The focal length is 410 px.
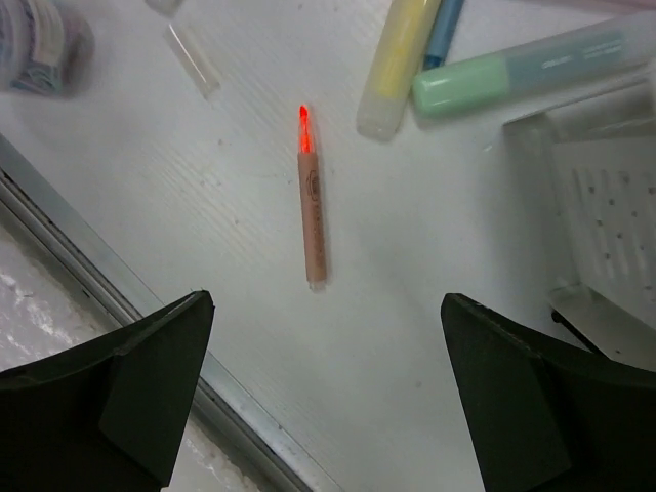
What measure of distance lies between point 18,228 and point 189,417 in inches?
7.10

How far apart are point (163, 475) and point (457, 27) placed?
0.233 m

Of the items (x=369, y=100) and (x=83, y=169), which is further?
(x=83, y=169)

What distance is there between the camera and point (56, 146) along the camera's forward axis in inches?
10.34

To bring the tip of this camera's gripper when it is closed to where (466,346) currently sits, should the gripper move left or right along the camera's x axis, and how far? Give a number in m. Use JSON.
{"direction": "right", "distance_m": 0.042}

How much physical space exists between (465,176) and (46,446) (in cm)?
21.5

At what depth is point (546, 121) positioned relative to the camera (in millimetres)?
212

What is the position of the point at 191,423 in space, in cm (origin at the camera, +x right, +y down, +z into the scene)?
(-9.5, 12.8, 28.7)

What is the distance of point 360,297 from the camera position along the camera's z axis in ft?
0.816

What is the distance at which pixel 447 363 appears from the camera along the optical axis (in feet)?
0.814

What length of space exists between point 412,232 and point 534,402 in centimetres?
16.1

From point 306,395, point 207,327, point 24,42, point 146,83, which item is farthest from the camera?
point 306,395

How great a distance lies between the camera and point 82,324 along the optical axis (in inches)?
11.23

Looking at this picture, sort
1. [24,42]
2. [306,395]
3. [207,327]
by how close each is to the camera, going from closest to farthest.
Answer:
[207,327] → [24,42] → [306,395]

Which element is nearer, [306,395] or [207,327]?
[207,327]

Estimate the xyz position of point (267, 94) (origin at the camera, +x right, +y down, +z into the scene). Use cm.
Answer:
(-3.3, -8.7, 23.4)

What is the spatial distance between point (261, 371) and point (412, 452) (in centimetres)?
11.3

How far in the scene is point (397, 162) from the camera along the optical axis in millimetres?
230

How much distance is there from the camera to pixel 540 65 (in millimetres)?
195

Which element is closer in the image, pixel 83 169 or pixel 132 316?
pixel 83 169

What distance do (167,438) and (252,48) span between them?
0.205 m

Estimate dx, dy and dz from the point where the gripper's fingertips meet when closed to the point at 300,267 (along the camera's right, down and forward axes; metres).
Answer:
(-0.015, -0.007, 0.102)

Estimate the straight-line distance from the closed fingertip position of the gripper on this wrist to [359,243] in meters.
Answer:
0.098

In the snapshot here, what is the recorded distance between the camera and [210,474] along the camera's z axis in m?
0.291

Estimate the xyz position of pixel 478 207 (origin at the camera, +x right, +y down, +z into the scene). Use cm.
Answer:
(8.7, -2.1, 22.8)

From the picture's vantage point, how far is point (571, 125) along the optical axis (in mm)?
211

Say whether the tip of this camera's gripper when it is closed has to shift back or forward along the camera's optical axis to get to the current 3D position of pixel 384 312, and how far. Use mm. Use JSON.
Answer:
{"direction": "forward", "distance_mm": 99}
